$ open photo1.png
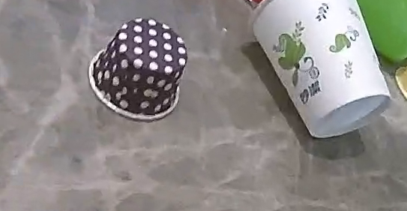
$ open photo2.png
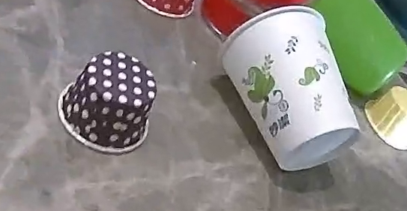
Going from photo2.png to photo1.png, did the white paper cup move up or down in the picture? Up
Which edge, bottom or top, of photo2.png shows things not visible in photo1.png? Top
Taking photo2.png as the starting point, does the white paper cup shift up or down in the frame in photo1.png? Up
